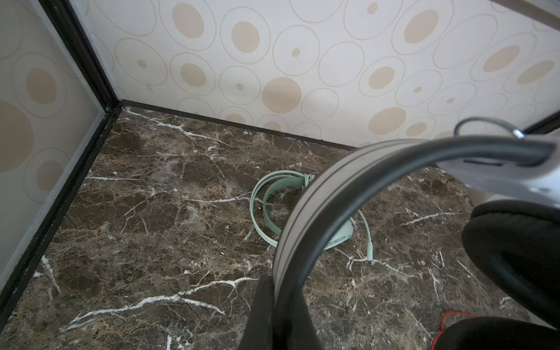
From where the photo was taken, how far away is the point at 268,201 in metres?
0.479

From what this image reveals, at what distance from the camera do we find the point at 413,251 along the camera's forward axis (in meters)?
0.526

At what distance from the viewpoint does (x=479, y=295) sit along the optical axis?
52.0cm

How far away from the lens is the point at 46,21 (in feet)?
1.122

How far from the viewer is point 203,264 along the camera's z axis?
380 millimetres

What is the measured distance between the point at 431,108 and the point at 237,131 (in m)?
0.552

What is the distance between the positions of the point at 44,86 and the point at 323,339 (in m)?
0.681

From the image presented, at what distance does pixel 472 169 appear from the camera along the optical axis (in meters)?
0.073

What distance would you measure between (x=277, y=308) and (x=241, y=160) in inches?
18.19

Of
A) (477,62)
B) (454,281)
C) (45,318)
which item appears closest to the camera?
(45,318)

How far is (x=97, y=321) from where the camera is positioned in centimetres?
30.4

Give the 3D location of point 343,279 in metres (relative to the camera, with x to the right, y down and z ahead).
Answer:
(0.141, 0.217, 0.442)

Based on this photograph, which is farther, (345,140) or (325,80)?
(345,140)

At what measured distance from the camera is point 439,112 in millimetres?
573

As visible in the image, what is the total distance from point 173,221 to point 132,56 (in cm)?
35.4

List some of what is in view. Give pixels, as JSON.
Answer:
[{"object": "mint-green headphones", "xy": [273, 197]}]

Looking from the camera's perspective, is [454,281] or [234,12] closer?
[234,12]

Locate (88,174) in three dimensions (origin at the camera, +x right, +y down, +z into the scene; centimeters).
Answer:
(-39.0, -0.2, 39.5)
